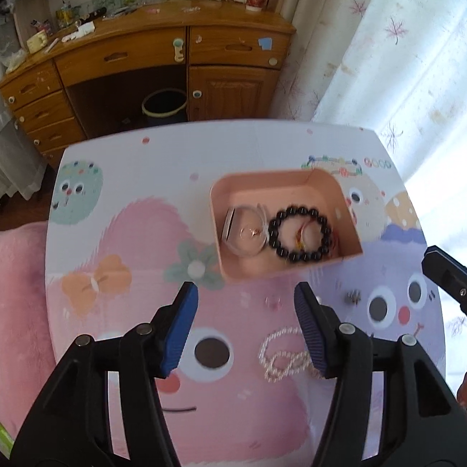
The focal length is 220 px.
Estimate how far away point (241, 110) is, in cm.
84.6
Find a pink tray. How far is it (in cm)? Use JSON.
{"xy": [273, 190], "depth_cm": 31.9}
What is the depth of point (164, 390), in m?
0.200
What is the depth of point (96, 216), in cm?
26.3
